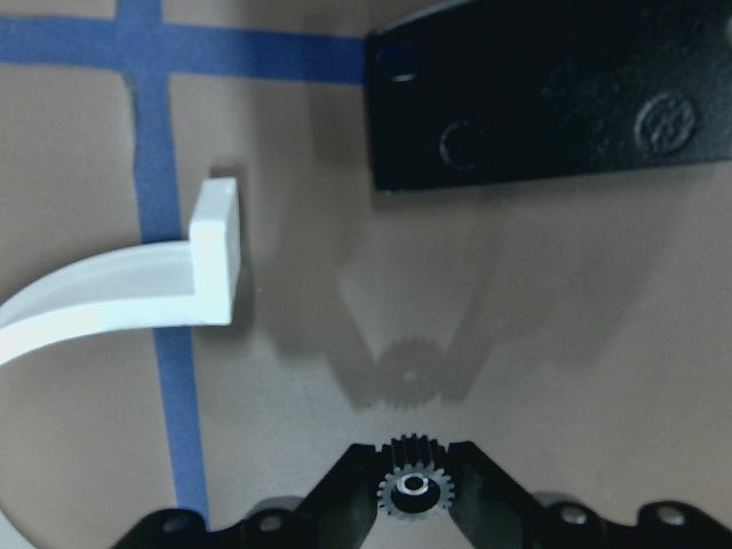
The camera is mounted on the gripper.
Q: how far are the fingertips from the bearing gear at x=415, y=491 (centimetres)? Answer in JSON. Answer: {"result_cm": 1.4}
